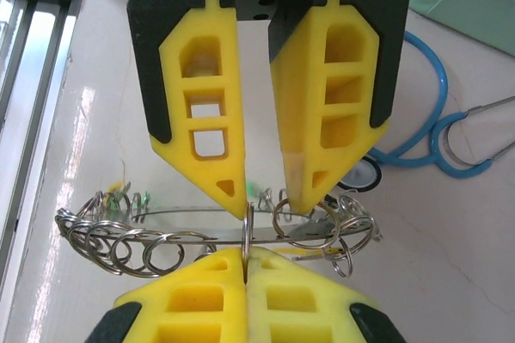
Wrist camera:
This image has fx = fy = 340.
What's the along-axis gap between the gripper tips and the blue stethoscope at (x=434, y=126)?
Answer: 25.7 centimeters or so.
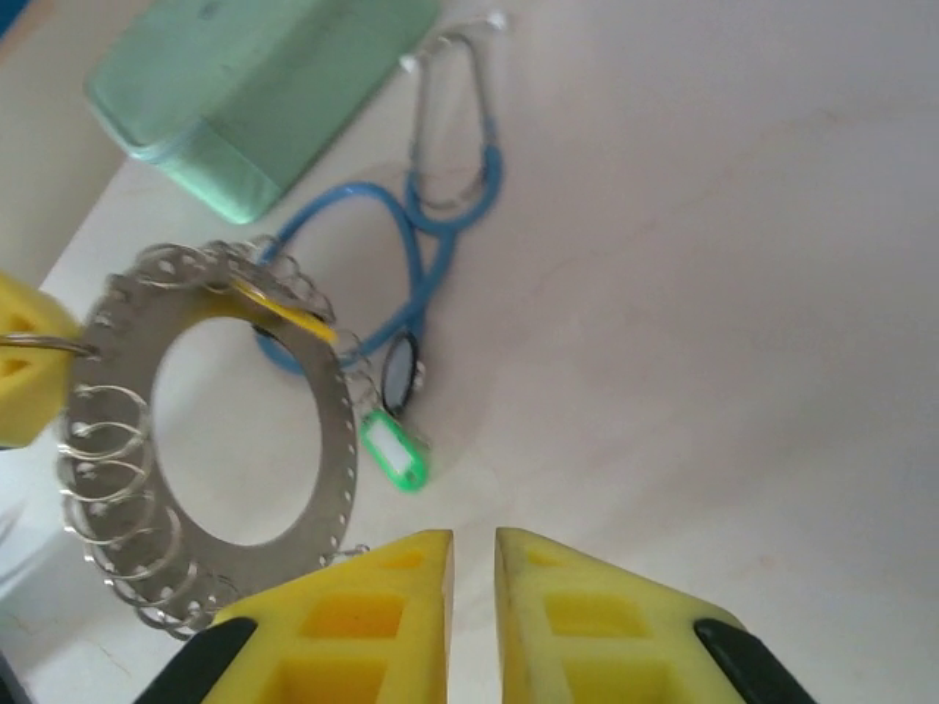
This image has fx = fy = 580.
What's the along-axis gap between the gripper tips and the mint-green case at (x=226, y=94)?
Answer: 35.6 centimeters or so.
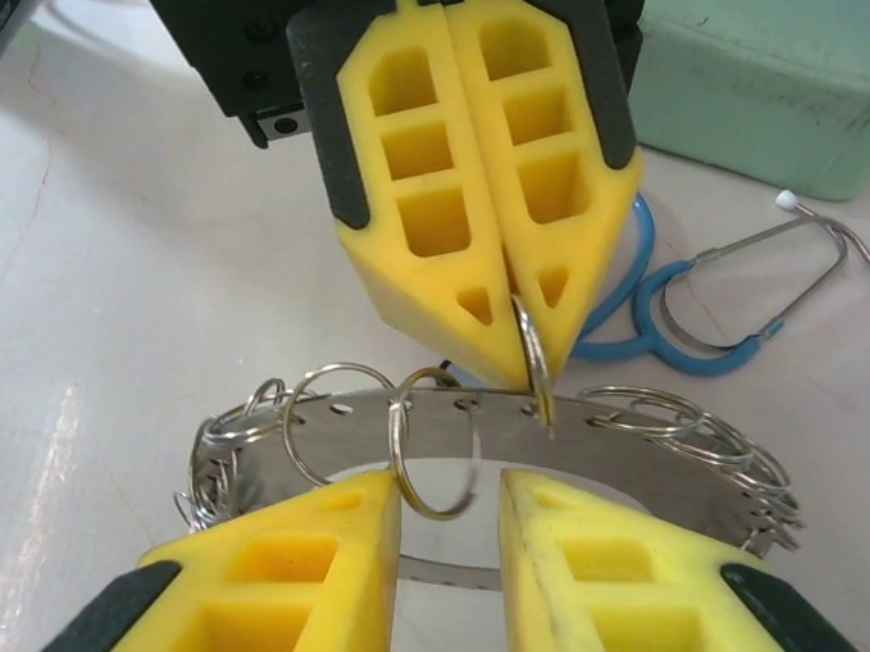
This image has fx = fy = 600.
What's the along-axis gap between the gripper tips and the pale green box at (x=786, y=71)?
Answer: 30.9 centimeters or so.
